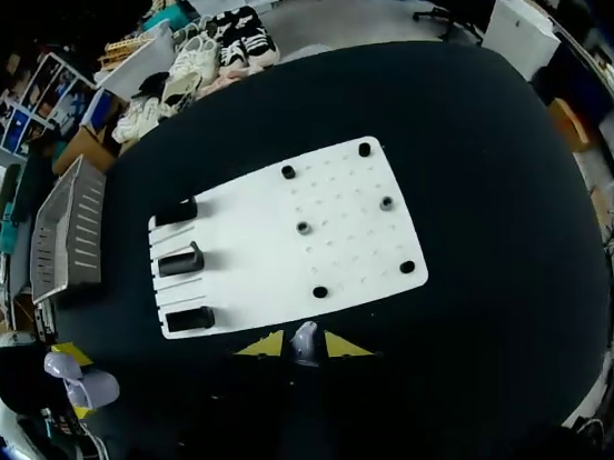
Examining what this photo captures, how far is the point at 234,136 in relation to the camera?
275 millimetres

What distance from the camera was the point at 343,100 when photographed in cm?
25.7

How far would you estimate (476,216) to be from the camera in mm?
199

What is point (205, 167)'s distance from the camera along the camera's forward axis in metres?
0.273

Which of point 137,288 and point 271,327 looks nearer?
point 271,327

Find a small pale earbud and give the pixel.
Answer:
[305, 335]

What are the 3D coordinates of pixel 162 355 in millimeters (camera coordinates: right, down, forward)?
(-186, 158, 228)

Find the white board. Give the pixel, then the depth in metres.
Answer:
(357, 243), 0.209 metres

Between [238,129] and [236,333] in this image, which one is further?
[238,129]

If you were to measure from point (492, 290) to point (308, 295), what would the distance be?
0.626ft

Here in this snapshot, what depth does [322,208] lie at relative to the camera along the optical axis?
0.223m

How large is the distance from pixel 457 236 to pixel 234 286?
0.230 metres

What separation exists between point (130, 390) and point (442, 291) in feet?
1.487

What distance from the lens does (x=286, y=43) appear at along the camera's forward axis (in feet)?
4.610

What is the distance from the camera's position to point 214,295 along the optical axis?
224 millimetres

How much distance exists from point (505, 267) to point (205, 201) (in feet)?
1.121

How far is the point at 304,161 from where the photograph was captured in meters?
0.237

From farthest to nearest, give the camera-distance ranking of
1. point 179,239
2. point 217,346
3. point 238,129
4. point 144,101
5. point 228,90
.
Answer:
point 144,101 → point 228,90 → point 238,129 → point 179,239 → point 217,346

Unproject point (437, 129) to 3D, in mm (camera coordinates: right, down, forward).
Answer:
(153, -121, 227)
